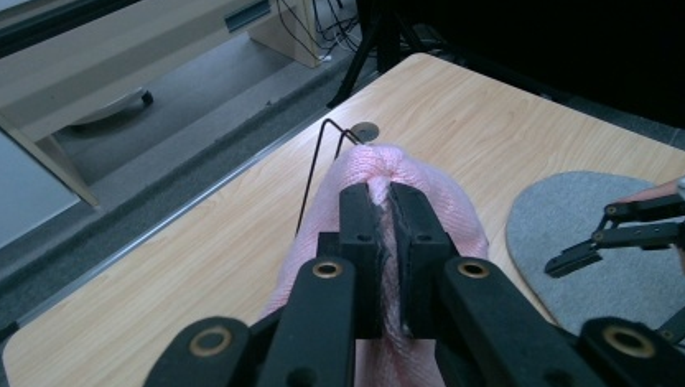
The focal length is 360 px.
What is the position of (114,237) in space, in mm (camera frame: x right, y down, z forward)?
(-804, 157, 1253)

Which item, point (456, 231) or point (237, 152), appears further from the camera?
point (237, 152)

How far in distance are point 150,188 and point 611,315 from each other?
1.451 m

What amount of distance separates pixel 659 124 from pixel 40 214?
7.053ft

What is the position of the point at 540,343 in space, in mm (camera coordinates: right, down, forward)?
(29, 22, 52)

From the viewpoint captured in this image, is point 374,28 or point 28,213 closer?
point 28,213

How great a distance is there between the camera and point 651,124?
1.224 metres

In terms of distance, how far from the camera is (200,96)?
1.731 m

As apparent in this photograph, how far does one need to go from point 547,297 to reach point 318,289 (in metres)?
0.397

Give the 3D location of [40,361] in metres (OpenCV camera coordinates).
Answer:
(-0.347, 0.193, 0.408)

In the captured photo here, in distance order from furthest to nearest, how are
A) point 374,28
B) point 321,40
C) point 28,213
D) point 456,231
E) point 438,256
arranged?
point 321,40 → point 374,28 → point 28,213 → point 456,231 → point 438,256

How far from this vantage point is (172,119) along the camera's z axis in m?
1.638

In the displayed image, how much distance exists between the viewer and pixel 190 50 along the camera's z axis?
133.3 cm

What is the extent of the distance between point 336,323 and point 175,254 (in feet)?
1.580

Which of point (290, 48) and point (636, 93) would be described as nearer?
point (636, 93)

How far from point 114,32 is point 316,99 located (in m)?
0.790

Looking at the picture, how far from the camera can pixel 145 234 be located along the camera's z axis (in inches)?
49.02

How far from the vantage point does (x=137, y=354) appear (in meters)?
0.400

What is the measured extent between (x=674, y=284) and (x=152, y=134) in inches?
68.82

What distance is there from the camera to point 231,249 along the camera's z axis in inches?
18.66

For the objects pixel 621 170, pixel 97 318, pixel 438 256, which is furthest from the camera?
pixel 621 170

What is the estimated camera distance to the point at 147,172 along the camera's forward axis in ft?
4.729

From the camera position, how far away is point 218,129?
5.110 feet
